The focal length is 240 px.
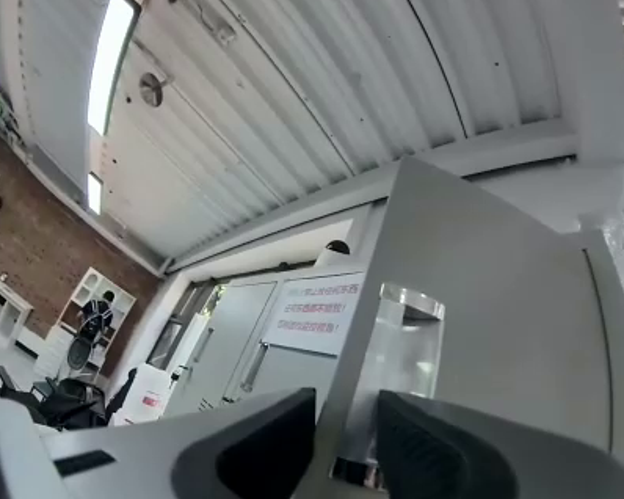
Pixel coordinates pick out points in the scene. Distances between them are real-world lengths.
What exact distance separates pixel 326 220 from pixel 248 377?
1.298m

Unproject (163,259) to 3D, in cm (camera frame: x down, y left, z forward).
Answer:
(14.9, 292.3, 438.9)

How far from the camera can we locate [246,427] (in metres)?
0.061

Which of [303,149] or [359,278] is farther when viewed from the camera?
[303,149]

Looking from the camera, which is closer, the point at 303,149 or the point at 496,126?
the point at 496,126

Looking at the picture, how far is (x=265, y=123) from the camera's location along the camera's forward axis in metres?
1.468

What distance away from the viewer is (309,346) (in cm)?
36.6

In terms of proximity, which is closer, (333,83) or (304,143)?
(333,83)

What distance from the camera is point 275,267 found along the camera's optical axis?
229.1 centimetres

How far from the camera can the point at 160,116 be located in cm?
169.4

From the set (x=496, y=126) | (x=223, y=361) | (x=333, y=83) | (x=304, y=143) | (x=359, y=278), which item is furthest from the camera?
(x=304, y=143)

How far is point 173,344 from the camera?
2905 mm

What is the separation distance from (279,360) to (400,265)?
0.341 m

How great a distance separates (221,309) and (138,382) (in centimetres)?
149.1

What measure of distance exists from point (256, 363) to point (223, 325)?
0.782 feet

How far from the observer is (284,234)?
6.274 feet

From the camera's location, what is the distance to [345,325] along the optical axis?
0.347 meters

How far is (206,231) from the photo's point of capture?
9.616 feet

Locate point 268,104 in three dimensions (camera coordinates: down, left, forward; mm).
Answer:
(-880, 276, 1354)

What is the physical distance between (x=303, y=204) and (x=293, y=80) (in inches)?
32.57

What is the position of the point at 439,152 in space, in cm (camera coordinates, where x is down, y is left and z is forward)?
(-52.4, -65.3, 110.3)

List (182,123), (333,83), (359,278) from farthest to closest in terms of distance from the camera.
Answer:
(182,123) → (333,83) → (359,278)

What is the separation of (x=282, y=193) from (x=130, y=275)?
3836 millimetres
